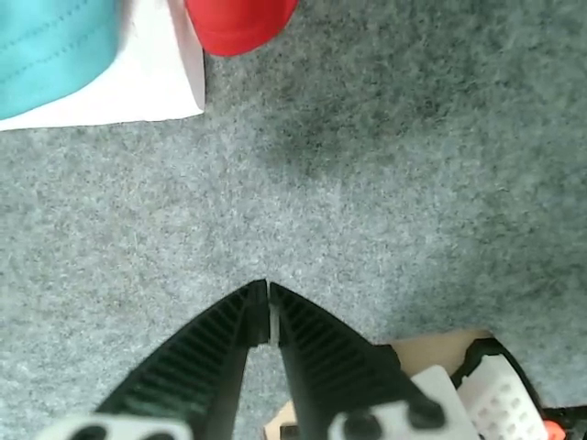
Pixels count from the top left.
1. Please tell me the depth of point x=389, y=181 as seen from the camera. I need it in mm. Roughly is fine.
about 164mm
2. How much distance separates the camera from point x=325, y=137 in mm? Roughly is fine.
about 156mm
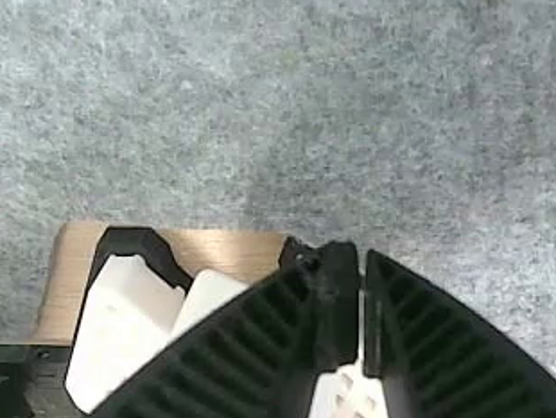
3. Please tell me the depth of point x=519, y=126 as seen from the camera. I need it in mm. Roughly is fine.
about 182mm
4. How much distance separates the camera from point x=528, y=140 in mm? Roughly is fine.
about 184mm
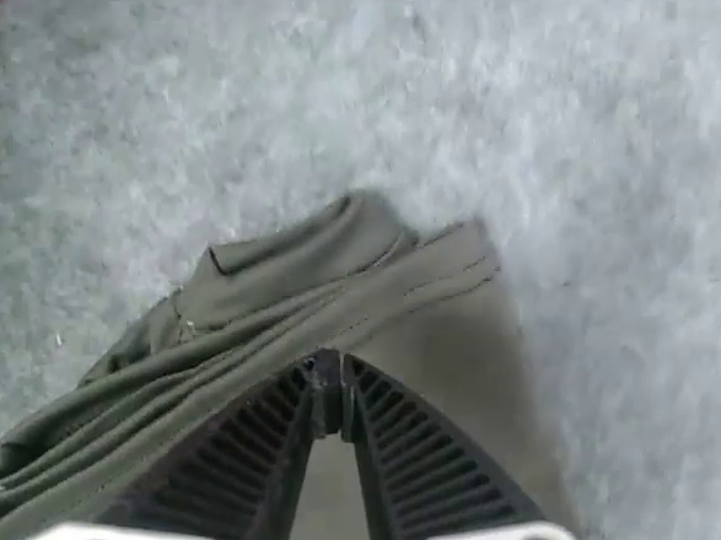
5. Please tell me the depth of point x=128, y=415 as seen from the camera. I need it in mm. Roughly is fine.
about 170mm
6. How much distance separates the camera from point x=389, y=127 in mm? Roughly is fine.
about 173mm
